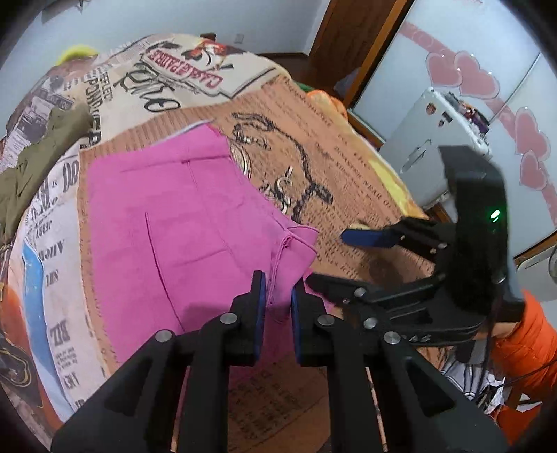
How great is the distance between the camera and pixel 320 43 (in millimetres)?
1578

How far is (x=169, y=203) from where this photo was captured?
16.0cm

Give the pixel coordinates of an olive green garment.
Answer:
(38, 160)

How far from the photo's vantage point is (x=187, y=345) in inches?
2.51

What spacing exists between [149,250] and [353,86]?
1.445 metres

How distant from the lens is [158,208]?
15.4 centimetres

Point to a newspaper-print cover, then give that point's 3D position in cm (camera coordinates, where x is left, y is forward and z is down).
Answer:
(348, 167), at (-10.8, 31.6, -8.9)

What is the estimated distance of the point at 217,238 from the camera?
0.153 m

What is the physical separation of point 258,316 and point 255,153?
224mm

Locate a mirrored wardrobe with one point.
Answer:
(487, 70)

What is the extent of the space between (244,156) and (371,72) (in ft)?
4.136

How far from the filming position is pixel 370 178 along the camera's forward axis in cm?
31.7

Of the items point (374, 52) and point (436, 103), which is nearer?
point (436, 103)

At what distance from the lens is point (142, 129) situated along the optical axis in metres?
0.256

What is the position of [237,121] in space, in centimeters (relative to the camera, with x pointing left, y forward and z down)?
(6.5, 30.1, -16.0)

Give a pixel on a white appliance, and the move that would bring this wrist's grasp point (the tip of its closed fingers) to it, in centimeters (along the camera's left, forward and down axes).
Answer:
(428, 146), offset (-62.9, 56.8, -36.2)

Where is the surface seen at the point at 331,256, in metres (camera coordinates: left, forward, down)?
(-0.049, 0.197, 0.030)

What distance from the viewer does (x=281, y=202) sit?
8.60 inches

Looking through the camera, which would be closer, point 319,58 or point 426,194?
point 426,194

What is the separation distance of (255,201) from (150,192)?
0.315 ft

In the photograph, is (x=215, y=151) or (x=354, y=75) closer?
(x=215, y=151)
